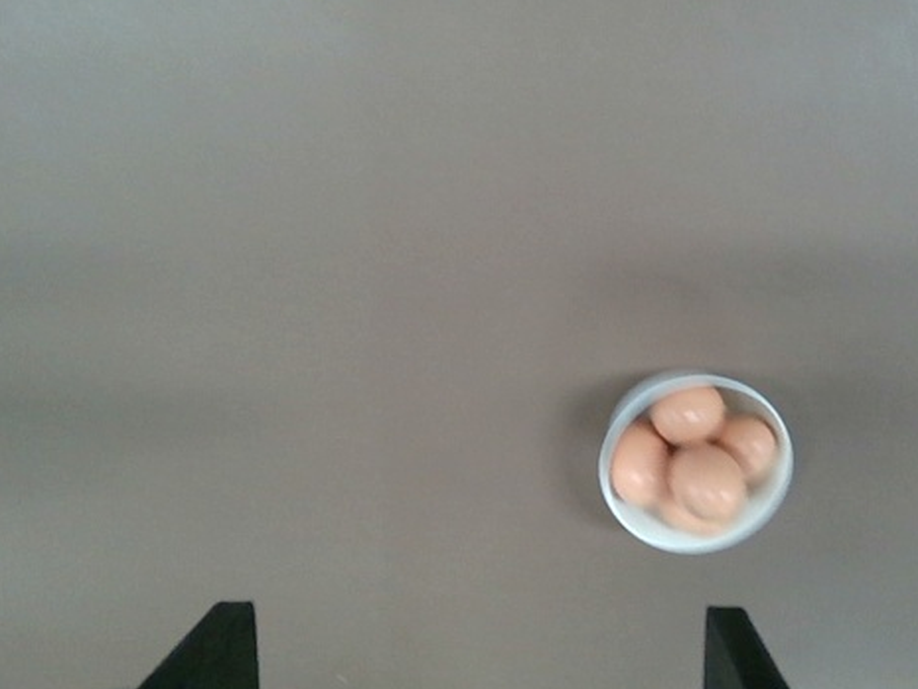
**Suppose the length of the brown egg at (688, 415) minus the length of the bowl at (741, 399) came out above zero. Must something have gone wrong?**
yes

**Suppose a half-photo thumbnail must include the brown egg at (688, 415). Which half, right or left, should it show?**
right

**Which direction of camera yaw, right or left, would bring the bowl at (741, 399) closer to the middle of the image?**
right

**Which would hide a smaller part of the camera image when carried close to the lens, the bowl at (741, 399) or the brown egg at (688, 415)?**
the brown egg

